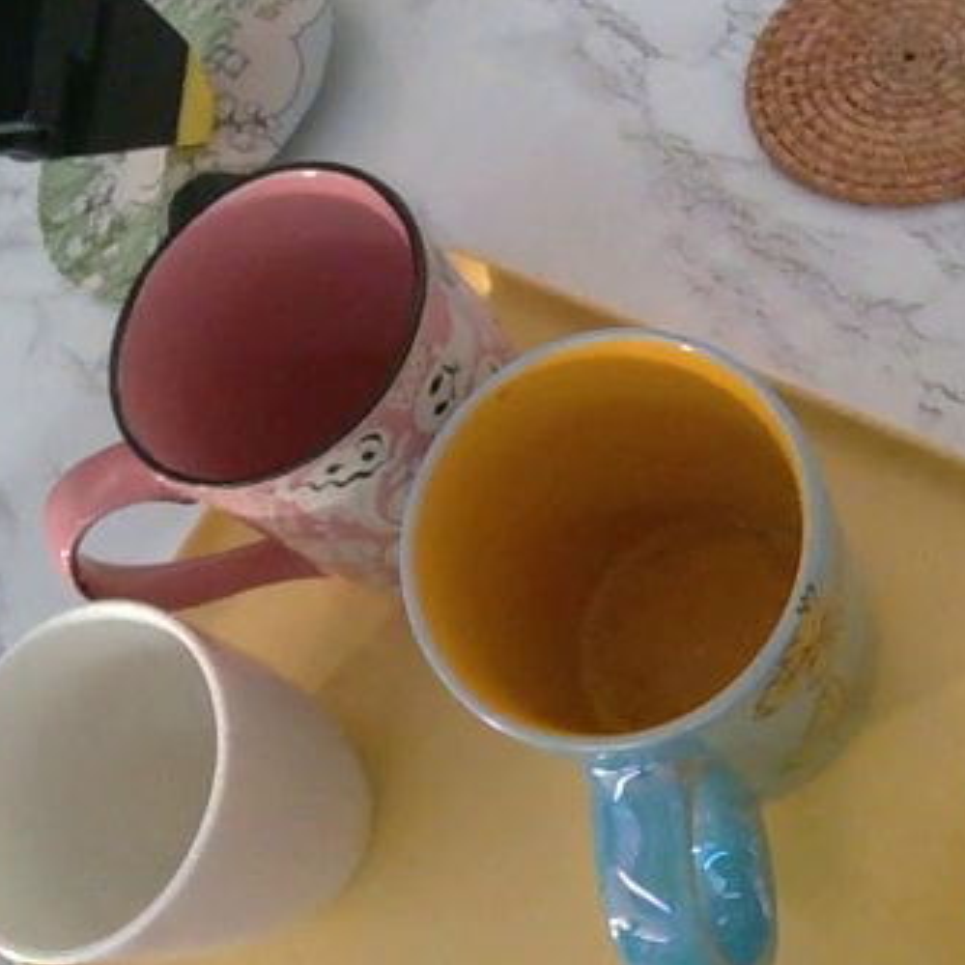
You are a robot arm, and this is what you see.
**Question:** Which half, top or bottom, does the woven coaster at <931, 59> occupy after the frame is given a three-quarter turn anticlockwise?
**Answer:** Bottom

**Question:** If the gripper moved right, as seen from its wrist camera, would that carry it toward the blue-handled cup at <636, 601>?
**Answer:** Yes

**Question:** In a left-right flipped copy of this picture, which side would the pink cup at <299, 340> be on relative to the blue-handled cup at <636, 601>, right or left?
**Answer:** Right

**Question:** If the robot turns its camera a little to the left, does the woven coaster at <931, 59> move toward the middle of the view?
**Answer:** No

